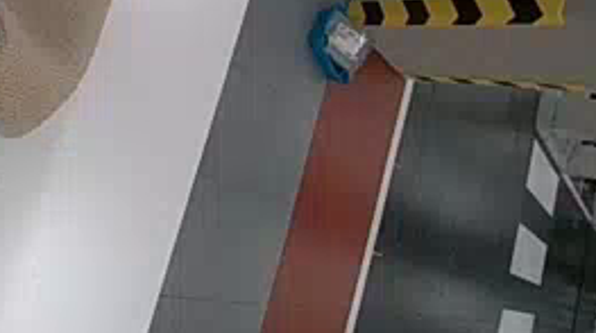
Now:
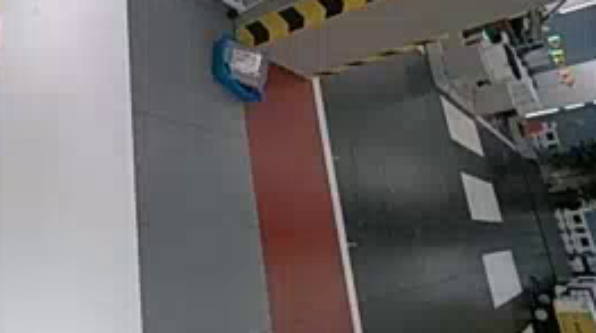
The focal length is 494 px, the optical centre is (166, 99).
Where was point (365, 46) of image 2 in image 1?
[482, 67]
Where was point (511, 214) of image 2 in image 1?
[552, 281]
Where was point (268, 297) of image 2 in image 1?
[276, 274]
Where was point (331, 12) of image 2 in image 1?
[463, 20]
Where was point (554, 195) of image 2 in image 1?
out of view
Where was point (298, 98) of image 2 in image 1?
[384, 94]
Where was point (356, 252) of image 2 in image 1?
[378, 262]
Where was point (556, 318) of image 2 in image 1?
out of view
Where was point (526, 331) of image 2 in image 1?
out of view
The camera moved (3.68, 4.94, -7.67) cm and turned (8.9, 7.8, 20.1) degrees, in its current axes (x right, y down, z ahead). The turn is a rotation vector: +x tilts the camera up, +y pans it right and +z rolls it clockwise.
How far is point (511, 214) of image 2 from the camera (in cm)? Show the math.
In image 1: (552, 281)
Lens distortion: small
With the camera's turn undone = (552, 281) rotated by (-8.9, -7.8, -20.1) degrees = (517, 220)
Parallax in x = 517 - 511 = 6 px, too small to triangulate
Depth ~ 782.2 cm
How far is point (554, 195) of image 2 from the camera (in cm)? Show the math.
In image 1: out of view, so can't triangulate
Depth ~ 1115.8 cm
